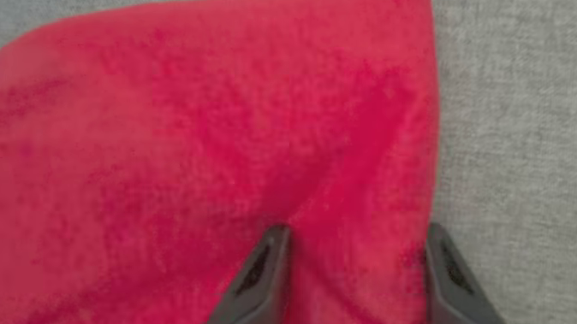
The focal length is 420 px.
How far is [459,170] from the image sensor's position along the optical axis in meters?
0.101

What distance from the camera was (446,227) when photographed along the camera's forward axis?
0.096 meters

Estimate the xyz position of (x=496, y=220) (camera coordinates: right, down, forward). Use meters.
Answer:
(0.048, 0.014, 0.093)

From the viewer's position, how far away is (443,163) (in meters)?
0.103

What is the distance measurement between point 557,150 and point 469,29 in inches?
1.64

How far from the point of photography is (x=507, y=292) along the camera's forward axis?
8.7cm

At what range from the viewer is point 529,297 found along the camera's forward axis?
0.278 feet

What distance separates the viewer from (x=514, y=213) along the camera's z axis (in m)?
0.092

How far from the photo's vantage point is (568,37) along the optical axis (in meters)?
0.103

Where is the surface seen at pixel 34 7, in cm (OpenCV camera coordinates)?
(-9.7, -5.9, 17.9)

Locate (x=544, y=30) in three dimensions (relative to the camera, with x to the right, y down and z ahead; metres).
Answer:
(0.066, -0.035, 0.106)

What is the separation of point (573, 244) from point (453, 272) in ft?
0.092

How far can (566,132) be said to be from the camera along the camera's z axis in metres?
0.094

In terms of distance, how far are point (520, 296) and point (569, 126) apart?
43 millimetres

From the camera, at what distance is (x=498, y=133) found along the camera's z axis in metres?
0.100
